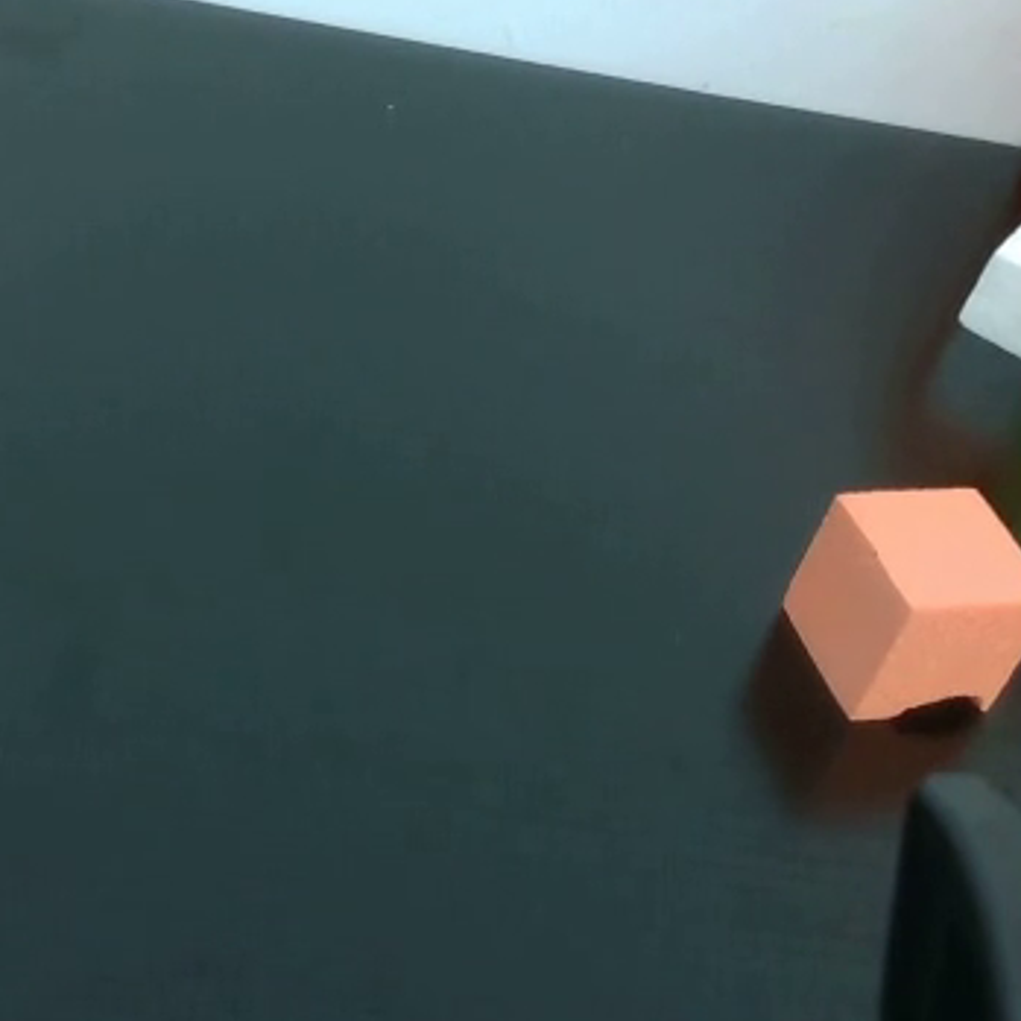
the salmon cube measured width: 5.2 cm
